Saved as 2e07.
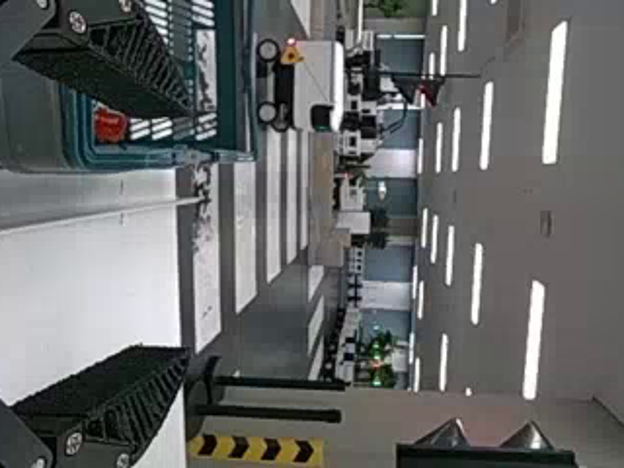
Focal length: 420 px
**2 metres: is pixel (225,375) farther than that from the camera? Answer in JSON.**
{"estimate": true}

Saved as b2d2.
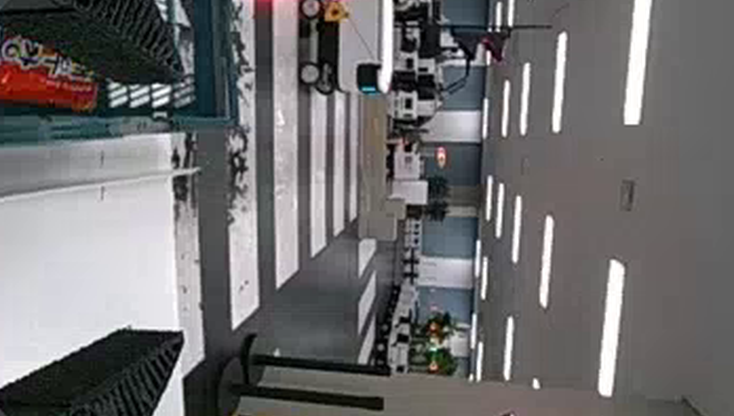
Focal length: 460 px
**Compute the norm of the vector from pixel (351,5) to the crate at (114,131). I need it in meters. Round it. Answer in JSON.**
{"estimate_m": 3.6}

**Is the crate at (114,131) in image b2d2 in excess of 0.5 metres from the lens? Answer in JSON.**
{"estimate": false}

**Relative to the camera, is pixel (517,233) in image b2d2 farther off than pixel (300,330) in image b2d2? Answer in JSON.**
{"estimate": true}

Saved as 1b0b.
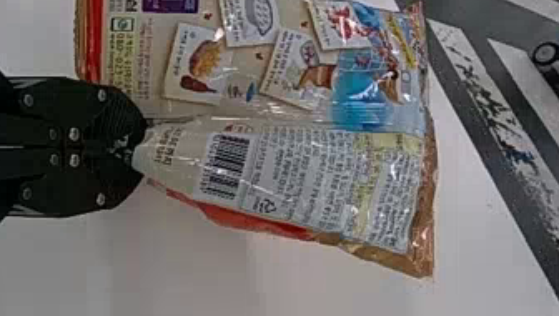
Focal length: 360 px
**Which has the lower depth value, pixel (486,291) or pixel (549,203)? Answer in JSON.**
{"estimate": "pixel (486,291)"}

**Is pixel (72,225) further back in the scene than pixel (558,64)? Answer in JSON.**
{"estimate": false}

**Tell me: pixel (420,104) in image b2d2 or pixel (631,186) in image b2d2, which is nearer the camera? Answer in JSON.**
{"estimate": "pixel (631,186) in image b2d2"}

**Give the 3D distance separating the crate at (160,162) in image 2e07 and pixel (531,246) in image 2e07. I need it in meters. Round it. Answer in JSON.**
{"estimate_m": 4.6}

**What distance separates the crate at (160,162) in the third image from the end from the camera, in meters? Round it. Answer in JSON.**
{"estimate_m": 0.3}

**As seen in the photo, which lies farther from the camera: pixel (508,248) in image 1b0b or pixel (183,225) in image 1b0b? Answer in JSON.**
{"estimate": "pixel (508,248) in image 1b0b"}

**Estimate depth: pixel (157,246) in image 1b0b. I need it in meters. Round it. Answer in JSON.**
{"estimate_m": 0.2}

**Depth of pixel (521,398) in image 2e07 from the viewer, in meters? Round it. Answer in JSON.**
{"estimate_m": 2.9}

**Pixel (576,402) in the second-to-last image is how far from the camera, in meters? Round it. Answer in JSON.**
{"estimate_m": 2.8}

